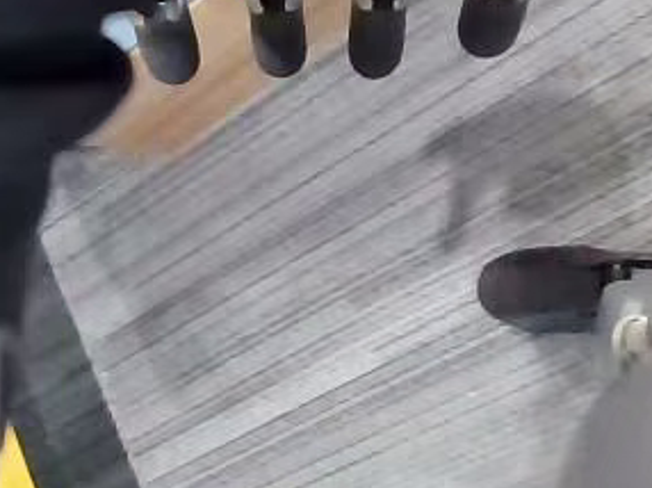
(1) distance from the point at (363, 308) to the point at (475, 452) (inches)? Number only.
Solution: 6.1
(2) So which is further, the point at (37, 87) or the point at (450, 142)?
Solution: point at (450, 142)
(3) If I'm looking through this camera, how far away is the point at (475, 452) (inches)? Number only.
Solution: 26.2
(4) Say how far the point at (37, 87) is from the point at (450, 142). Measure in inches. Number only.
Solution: 24.0
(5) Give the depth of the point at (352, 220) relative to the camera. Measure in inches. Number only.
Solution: 26.8
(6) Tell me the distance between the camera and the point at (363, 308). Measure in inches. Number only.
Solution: 27.0
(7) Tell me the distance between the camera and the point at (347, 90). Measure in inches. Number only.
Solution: 26.3
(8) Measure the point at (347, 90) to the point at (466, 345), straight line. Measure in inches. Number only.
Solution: 10.0
